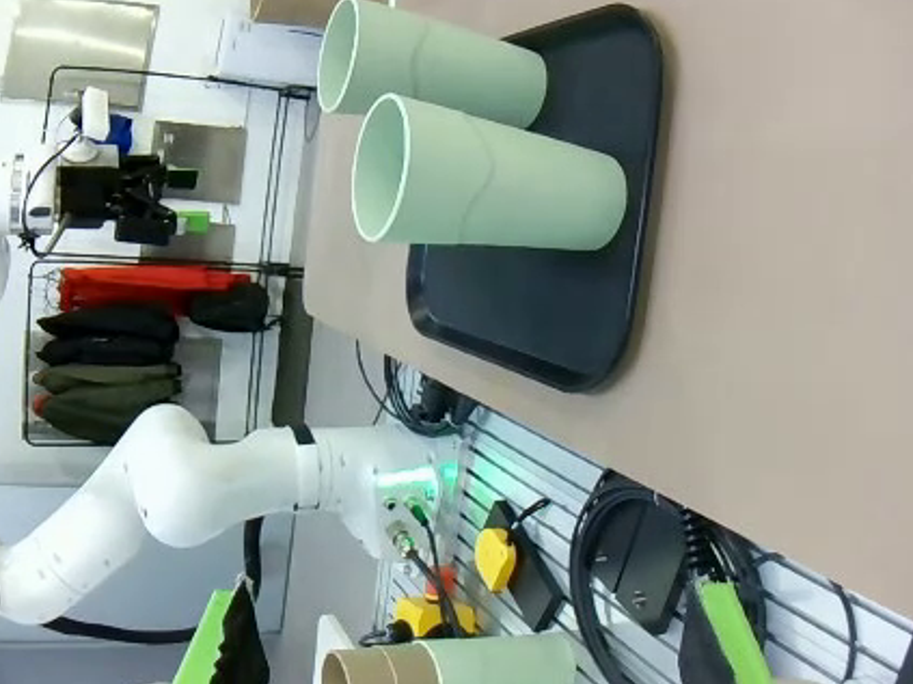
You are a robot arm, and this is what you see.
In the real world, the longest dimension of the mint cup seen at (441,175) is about 172 mm.
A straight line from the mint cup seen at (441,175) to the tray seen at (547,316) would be 181 mm long.
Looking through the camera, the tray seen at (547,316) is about 566 mm away.
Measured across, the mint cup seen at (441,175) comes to 74 mm.
